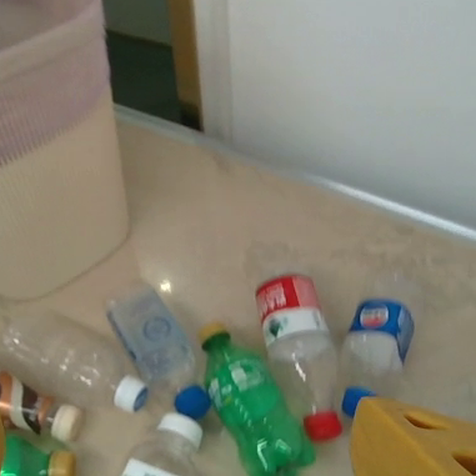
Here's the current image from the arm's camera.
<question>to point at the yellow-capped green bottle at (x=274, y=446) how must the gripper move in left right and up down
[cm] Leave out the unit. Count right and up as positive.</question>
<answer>+8.0, -25.9</answer>
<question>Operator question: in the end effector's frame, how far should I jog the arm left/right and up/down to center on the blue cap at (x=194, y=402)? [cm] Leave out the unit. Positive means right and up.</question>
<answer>+1.5, -25.8</answer>
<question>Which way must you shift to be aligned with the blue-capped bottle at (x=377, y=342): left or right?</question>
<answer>right</answer>
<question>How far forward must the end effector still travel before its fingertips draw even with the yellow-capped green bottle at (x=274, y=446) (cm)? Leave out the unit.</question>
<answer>21.7</answer>
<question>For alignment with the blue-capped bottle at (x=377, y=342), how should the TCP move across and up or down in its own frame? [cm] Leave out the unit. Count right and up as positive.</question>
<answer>+18.6, -21.5</answer>
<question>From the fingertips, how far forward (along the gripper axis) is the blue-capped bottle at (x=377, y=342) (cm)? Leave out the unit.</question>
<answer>29.9</answer>
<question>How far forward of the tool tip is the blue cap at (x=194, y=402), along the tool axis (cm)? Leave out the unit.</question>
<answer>26.6</answer>
